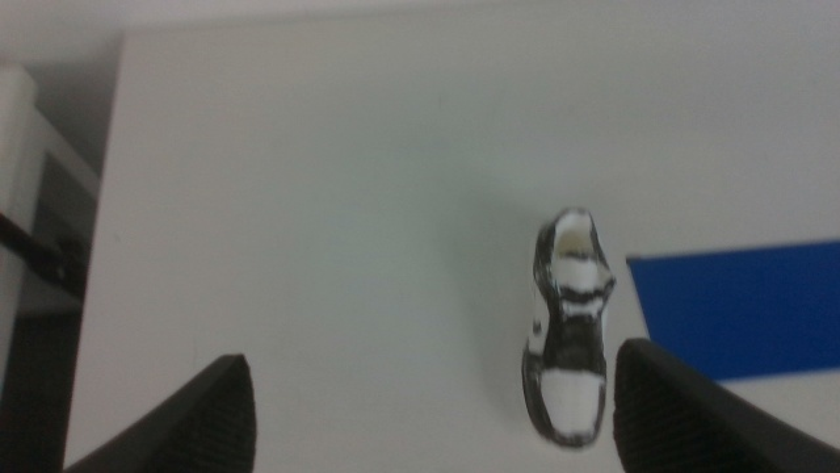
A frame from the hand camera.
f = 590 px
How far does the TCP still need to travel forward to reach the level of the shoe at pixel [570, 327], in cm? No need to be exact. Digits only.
22
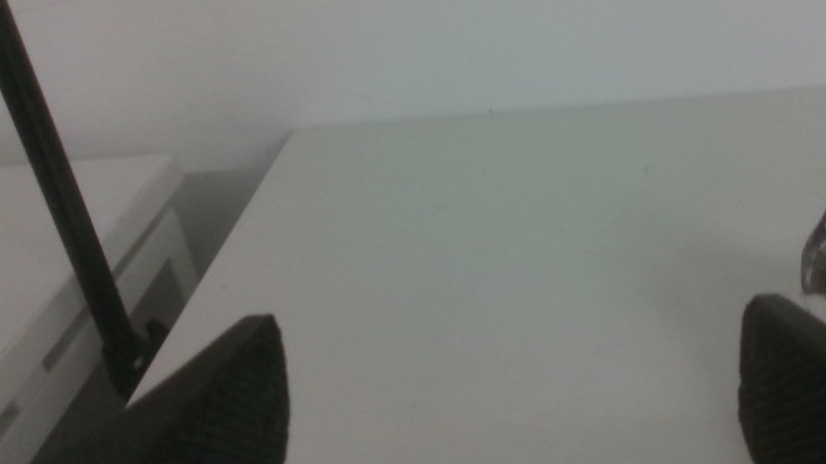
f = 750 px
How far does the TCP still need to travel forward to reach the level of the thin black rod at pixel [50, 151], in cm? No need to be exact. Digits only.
32
